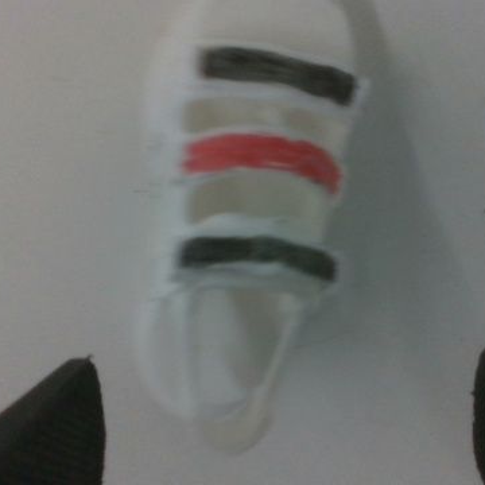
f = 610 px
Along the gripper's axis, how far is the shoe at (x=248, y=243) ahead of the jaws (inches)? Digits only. 1.6
